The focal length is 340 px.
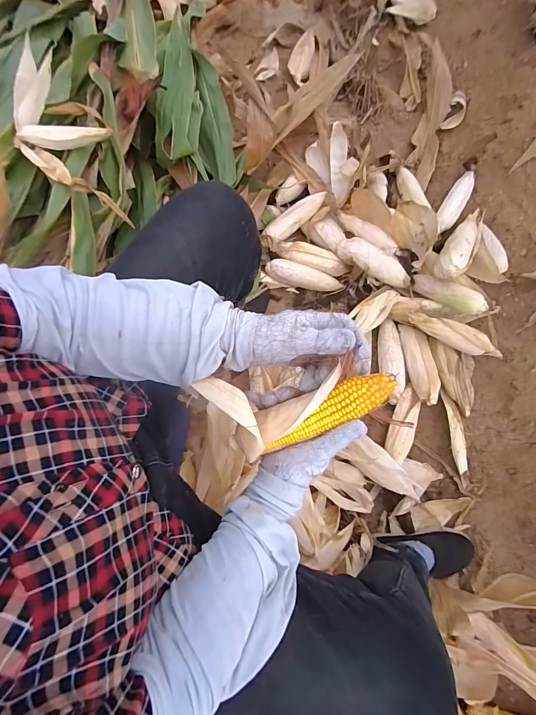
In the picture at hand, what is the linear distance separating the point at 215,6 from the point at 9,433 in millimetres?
1274

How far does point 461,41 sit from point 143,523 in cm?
146.2

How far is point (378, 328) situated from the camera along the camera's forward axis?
0.873 metres

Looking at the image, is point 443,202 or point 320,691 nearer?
point 320,691

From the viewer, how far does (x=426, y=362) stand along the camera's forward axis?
827 millimetres

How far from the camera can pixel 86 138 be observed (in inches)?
25.89

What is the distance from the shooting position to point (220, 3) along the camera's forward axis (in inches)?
38.29

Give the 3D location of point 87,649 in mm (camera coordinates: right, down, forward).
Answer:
(-115, 186, 217)

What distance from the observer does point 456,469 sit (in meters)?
0.815

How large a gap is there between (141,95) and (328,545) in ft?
3.406

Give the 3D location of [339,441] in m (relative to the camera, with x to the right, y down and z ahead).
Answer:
(0.083, 0.097, 0.394)

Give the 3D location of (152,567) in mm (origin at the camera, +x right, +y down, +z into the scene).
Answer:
(-99, 181, 292)

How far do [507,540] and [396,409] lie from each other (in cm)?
36.4

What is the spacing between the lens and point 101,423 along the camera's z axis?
312 mm

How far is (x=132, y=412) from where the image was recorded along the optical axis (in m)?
0.391

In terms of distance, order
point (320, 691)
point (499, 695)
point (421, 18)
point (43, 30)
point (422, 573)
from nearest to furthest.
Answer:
point (320, 691) < point (422, 573) < point (499, 695) < point (43, 30) < point (421, 18)

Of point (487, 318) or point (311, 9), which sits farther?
point (311, 9)

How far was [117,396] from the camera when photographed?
0.393 m

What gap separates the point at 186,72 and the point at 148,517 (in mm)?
1017

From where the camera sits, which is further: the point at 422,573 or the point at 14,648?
the point at 422,573

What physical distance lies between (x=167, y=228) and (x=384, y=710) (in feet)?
1.795

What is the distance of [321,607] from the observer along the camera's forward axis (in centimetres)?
36.6

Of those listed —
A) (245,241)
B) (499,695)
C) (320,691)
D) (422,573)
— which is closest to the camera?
(320,691)
